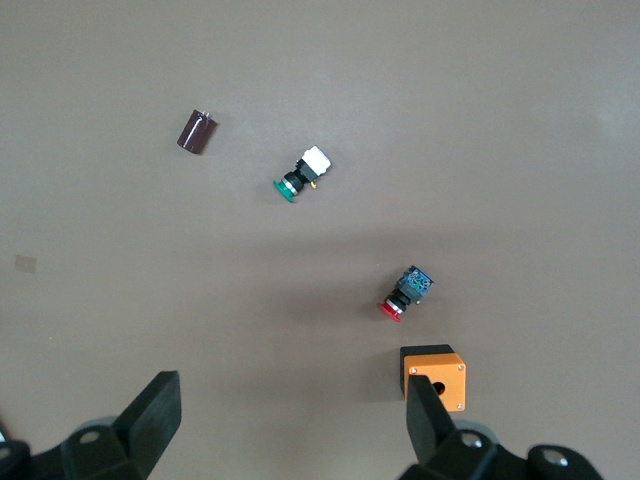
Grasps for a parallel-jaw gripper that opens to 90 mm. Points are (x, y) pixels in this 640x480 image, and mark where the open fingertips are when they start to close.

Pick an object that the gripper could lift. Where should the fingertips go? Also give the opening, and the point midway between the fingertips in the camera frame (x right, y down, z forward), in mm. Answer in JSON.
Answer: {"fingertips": [[389, 276], [422, 302]], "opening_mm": 64, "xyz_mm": [121, 69, 557]}

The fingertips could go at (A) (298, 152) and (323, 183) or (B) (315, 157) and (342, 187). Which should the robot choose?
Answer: A

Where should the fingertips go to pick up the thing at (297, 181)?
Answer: [[289, 159], [319, 192]]

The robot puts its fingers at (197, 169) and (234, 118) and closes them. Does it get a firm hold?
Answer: No

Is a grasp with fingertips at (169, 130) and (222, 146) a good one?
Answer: Yes

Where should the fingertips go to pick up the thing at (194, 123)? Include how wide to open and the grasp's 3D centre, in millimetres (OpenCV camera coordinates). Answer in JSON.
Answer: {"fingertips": [[182, 123], [215, 142]], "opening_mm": 50, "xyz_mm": [-166, -146, 520]}

